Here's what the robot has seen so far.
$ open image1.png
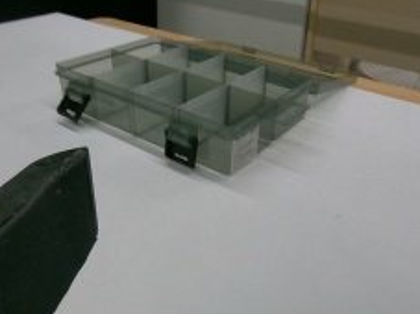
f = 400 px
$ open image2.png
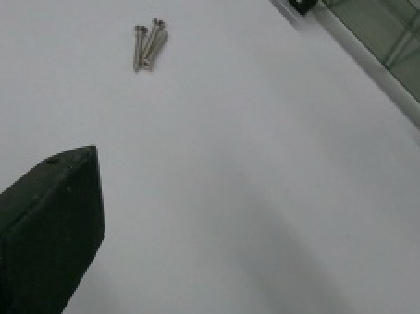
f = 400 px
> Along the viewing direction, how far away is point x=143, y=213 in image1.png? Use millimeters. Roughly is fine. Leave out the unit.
255
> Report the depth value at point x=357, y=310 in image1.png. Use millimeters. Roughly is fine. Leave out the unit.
193
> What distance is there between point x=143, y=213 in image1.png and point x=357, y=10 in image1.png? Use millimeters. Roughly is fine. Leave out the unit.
1324
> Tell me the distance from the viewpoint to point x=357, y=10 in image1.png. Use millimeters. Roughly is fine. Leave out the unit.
1330
